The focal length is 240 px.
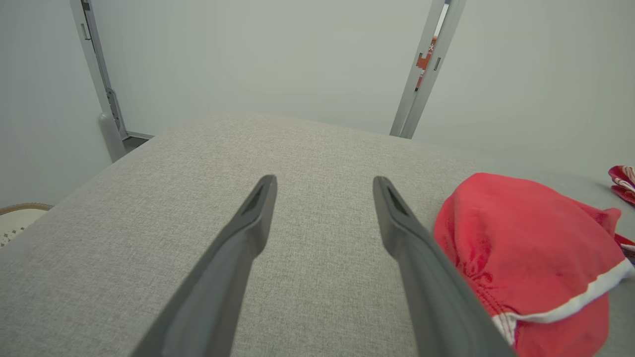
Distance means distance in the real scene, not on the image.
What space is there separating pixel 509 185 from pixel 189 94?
2.862 ft

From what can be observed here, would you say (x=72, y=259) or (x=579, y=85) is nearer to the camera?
(x=72, y=259)

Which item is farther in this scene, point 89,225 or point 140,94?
point 140,94

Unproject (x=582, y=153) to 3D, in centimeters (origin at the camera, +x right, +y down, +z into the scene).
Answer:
(87.1, -5.5, 74.6)

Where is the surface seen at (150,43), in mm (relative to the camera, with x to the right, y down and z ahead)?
(-509, -390, 715)

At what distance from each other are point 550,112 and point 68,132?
1304mm

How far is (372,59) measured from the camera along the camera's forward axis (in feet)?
2.222

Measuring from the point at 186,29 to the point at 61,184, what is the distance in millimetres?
523

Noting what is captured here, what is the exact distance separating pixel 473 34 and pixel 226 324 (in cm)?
81.1

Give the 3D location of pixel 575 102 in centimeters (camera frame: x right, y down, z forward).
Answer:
(75.9, -20.0, 66.8)

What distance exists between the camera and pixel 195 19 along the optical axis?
0.668 meters

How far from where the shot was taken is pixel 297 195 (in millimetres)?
280

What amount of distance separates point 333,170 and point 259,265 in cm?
16.3

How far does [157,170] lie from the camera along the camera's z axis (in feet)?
0.963

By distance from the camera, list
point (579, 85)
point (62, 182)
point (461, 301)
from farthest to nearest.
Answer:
point (579, 85) > point (62, 182) > point (461, 301)

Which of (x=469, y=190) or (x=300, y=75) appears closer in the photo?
(x=469, y=190)

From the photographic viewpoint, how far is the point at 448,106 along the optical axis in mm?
724

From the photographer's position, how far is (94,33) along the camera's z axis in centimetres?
70.5

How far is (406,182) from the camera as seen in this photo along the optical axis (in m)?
0.330

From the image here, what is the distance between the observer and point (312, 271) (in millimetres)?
207

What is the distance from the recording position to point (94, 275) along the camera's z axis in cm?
17.9

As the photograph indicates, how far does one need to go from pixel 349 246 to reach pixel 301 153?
0.168 m

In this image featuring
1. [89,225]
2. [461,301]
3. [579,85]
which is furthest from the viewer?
[579,85]
